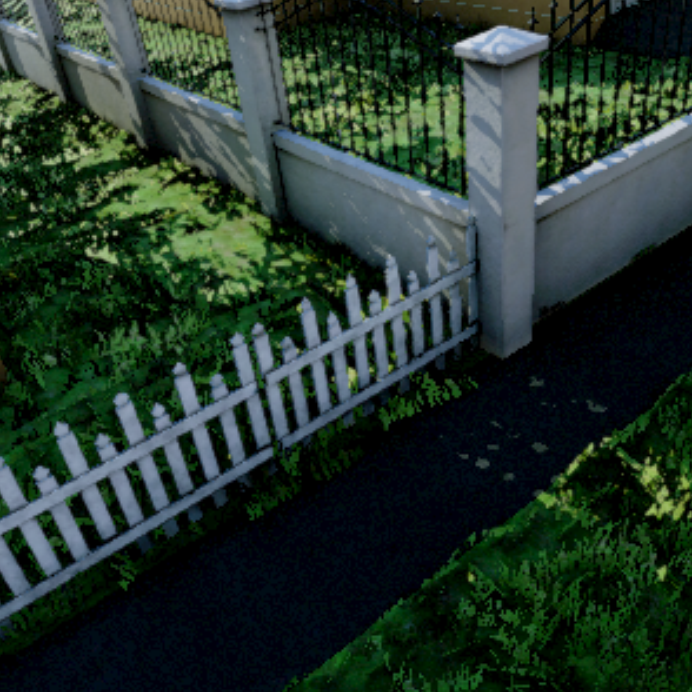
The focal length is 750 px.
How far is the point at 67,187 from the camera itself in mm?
9917

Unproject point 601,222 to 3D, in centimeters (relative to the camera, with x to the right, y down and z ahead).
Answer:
(220, -107, 646)

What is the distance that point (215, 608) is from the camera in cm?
456

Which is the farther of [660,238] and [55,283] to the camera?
[55,283]

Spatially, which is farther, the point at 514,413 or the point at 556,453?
the point at 514,413

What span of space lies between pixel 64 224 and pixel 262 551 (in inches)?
224

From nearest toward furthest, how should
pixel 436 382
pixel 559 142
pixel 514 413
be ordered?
pixel 514 413 < pixel 436 382 < pixel 559 142

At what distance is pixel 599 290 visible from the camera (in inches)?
265

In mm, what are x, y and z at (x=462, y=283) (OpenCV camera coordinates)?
(976, -528, 6313)

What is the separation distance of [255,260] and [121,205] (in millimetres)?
2485

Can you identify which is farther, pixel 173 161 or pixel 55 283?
pixel 173 161

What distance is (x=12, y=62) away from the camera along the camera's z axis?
15020 millimetres

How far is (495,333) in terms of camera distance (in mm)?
6043

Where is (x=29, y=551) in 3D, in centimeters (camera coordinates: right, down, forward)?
(-211, 137, 506)

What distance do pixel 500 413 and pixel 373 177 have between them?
94.8 inches

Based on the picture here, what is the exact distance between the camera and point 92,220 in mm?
8940

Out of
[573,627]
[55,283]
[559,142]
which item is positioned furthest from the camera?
[559,142]

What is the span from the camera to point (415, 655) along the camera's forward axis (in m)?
4.19

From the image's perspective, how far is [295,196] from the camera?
7985mm

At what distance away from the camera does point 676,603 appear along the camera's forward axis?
415 centimetres

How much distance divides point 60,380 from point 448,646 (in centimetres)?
402

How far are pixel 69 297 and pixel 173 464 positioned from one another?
11.3 feet

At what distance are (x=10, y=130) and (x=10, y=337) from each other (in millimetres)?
6518
